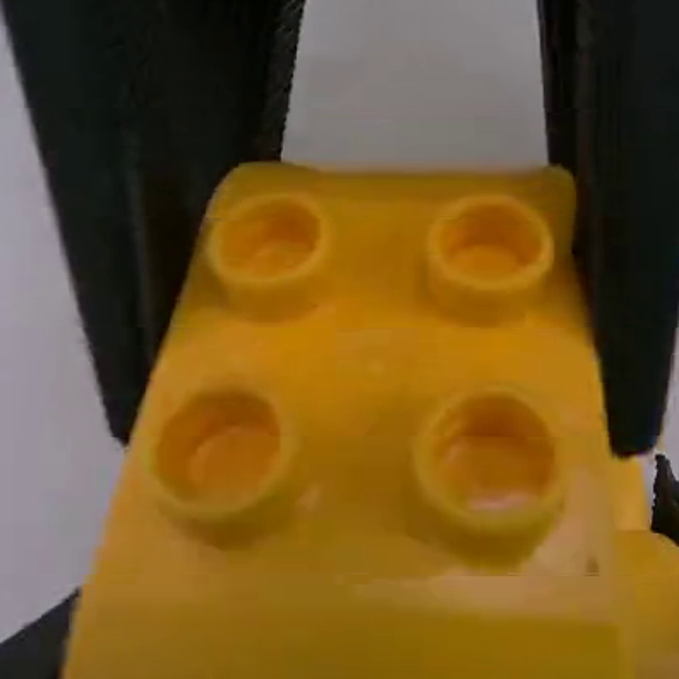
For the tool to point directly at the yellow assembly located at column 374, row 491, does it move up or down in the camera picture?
up

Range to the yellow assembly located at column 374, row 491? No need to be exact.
5cm

